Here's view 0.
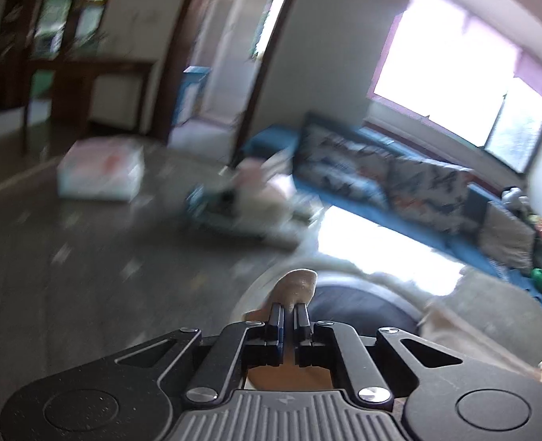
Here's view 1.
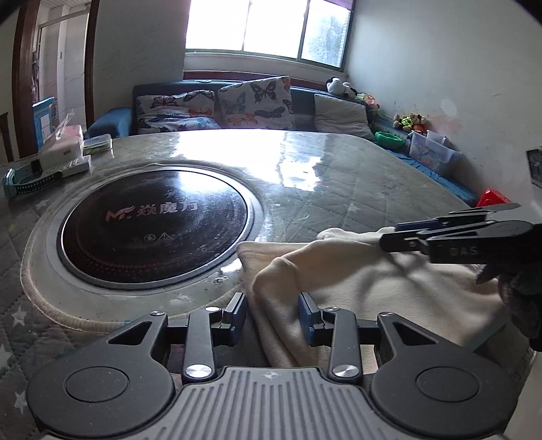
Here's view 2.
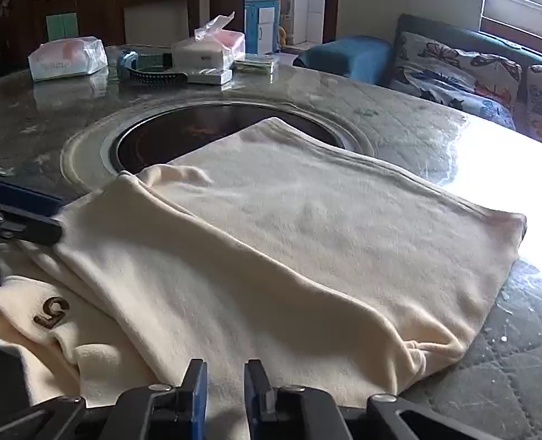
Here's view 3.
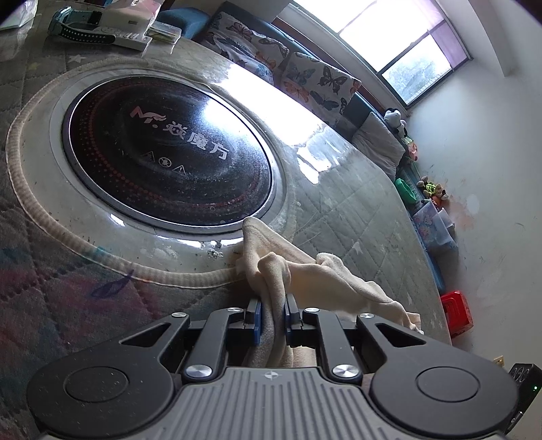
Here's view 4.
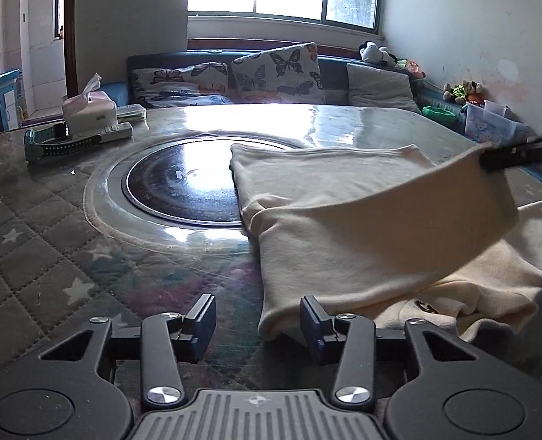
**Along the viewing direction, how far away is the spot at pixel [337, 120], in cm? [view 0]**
About 201 cm.

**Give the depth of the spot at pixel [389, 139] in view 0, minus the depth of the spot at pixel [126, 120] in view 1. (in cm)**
92 cm.

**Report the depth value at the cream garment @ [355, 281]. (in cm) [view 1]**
About 20 cm.

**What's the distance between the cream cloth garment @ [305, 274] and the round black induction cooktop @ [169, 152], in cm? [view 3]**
About 16 cm.

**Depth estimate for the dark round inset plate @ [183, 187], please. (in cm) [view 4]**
About 36 cm.

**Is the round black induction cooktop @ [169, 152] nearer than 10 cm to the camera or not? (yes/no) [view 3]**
No.

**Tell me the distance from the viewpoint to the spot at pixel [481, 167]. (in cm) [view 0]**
About 248 cm.

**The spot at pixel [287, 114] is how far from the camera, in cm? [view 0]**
About 210 cm.

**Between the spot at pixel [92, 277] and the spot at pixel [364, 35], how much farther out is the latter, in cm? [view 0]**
About 149 cm.

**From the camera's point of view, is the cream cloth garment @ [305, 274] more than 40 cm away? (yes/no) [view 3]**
No.

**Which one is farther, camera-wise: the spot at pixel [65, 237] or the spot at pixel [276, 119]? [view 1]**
The spot at pixel [276, 119].

